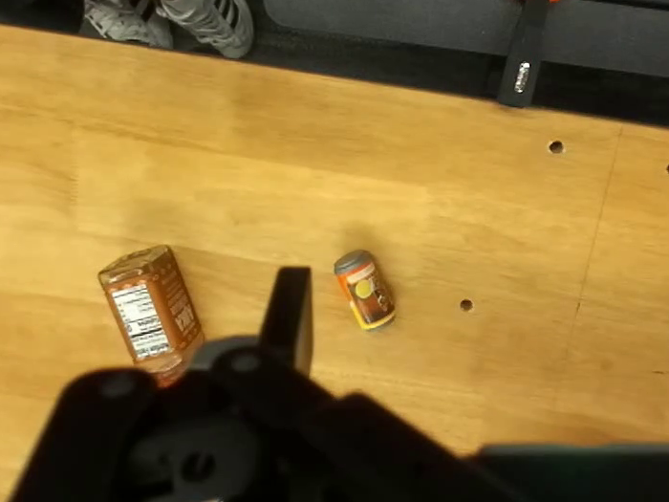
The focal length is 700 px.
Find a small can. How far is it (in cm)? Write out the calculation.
Location: (357, 272)
Endpoints: (349, 252), (382, 325)
Apparent size = √((382 - 349)² + (325 - 252)²) = 80 px
Real size ≈ 5.8 cm
Depth = focal length × real size / apparent size = 700 × 5.8 / 80 = 50.8 cm
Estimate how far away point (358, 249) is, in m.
0.519
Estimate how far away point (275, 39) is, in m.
1.261
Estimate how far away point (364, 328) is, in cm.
50.7
